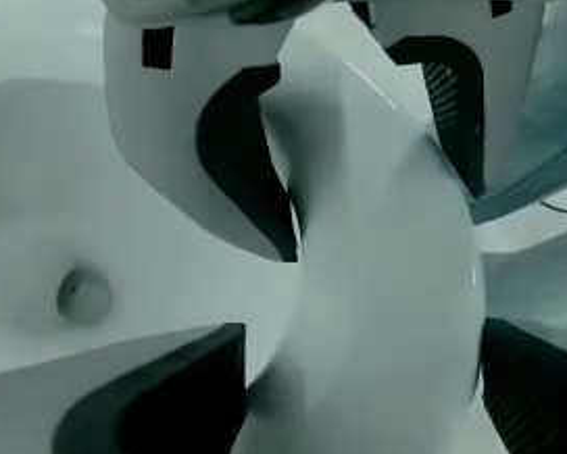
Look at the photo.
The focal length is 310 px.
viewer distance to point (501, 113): 4 inches
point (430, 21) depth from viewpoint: 3 inches
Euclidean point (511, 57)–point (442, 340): 4 inches
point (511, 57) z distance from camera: 3 inches
